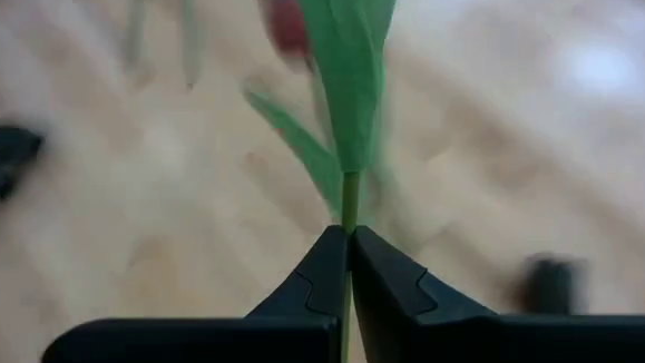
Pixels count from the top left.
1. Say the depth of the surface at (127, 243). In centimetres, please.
29.9 cm.
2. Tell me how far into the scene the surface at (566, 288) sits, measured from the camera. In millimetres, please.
234 mm.
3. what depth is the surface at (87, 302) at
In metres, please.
0.284 m.
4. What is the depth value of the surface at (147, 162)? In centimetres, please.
32.4 cm.
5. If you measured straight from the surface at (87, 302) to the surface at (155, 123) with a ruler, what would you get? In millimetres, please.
164 mm.
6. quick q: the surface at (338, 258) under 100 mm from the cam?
Yes.
